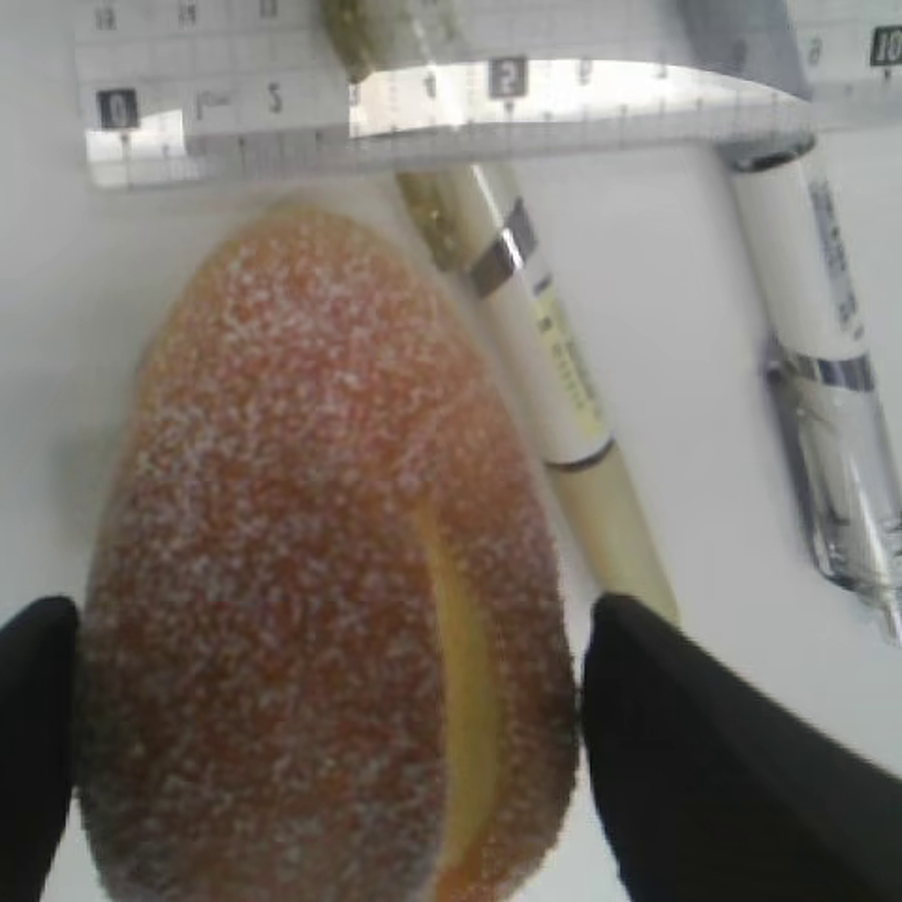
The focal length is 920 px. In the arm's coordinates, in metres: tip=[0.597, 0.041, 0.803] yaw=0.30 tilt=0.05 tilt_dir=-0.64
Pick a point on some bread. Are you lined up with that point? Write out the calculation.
Bread: at (326, 566)
Going straight down, the gripper lands at: (335, 664)
Gap right in the image ~ -0.002 m
Gap up in the image ~ 0.027 m
Image right, in the arm's axes = (cos(yaw), sin(yaw)) = (cos(0.30), sin(0.30)) = (0.955, 0.296)
Image up, in the arm's axes = (-sin(yaw), cos(yaw)) = (-0.296, 0.955)
Move = gap right * image right + gap up * image up = -0.002 * (0.955, 0.296) + 0.027 * (-0.296, 0.955) = (-0.010, 0.025) m
Target = tip + move = (0.597, 0.041) + (-0.010, 0.025) = (0.587, 0.066) m
Distance to move = sqrt((-0.010)**2 + 0.025**2) = 0.027 m
Lined up (within 0.02 m)? 0.027 >= 0.02, so no
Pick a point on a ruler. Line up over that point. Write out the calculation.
Ruler: at (466, 104)
Going straight down, the gripper lands at: (335, 664)
Gap right in the image ~ 0.018 m
Gap up in the image ~ 0.067 m
Image right, in the arm's axes = (cos(yaw), sin(yaw)) = (cos(0.30), sin(0.30)) = (0.955, 0.296)
Image up, in the arm's axes = (-sin(yaw), cos(yaw)) = (-0.296, 0.955)
Move = gap right * image right + gap up * image up = 0.018 * (0.955, 0.296) + 0.067 * (-0.296, 0.955) = (-0.003, 0.069) m
Target = tip + move = (0.597, 0.041) + (-0.003, 0.069) = (0.594, 0.110) m
Distance to move = sqrt((-0.003)**2 + 0.069**2) = 0.069 m
Lined up to begin with (within 0.02 m)? 0.069 >= 0.02, so no
